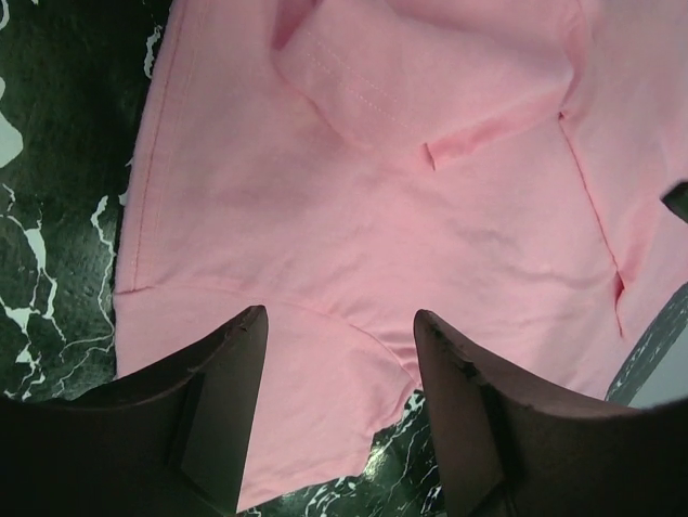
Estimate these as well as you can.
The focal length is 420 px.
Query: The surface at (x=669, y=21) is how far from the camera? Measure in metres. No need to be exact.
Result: 0.28
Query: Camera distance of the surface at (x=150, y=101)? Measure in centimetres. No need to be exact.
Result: 16
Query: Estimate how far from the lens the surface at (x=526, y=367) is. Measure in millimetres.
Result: 420
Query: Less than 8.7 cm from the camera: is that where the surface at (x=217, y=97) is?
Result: no
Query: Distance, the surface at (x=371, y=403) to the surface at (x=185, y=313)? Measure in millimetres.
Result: 168
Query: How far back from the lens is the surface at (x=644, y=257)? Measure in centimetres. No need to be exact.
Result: 44
